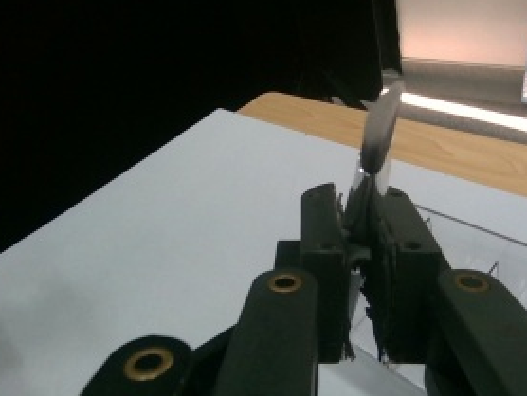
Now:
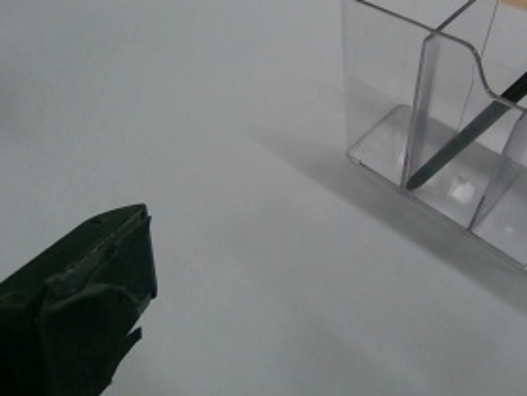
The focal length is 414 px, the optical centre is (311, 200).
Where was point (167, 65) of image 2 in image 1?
[205, 258]
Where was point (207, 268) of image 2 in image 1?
out of view
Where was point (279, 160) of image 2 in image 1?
hidden
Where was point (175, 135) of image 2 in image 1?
[210, 322]
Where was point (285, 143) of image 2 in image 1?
hidden
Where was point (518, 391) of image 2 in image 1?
out of view
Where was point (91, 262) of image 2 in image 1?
on the gripper
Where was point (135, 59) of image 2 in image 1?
[181, 254]
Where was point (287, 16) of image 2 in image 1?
[296, 205]
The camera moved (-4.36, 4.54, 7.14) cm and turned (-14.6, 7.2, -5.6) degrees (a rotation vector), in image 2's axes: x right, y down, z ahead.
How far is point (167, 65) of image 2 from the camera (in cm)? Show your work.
Match in image 1: (205, 258)
Lens distortion: small
Corrected for the turn = (205, 258) rotated by (14.6, -7.2, 5.6) degrees = (147, 138)
Parallax in y = 138 − 65 = 73 px
Pixels from centre = 138 − 200 = -62 px
Depth = (focal length × move down − pixels from centre × move ahead) ÷ parallax = (414 × 4.54 − (-62) × 7.14) ÷ 73 = (1879.56 − (-442.68)) ÷ 73 = 2322.24 ÷ 73 = 31.8 cm
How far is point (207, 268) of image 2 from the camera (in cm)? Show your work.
Match in image 1: out of view, so can't triangulate
Depth by eye ≈ 21.3 cm
